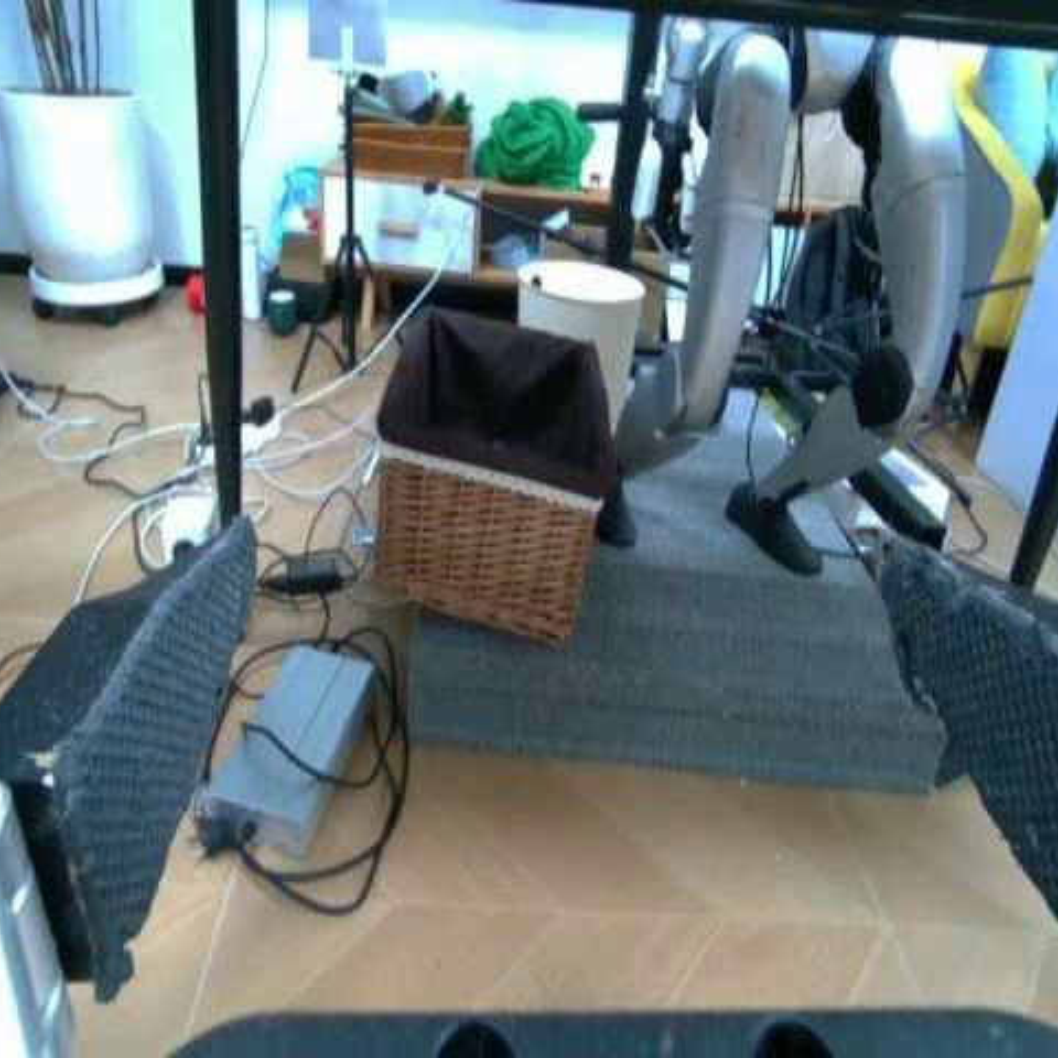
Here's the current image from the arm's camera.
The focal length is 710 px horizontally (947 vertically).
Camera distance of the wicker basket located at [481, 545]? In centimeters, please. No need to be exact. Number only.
98
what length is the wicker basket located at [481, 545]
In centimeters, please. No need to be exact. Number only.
28
